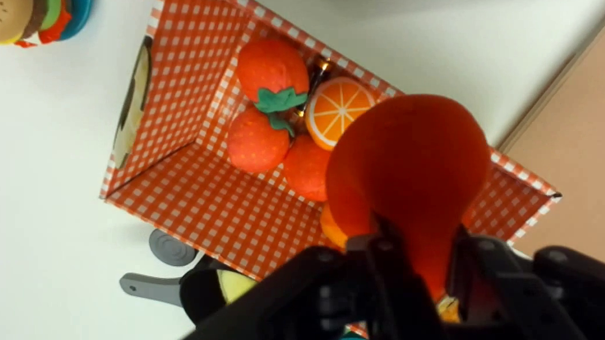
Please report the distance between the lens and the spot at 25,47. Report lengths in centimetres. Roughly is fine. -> 36cm.
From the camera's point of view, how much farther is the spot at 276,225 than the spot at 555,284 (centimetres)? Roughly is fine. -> 24cm.
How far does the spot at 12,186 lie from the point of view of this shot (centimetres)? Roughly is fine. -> 47cm.
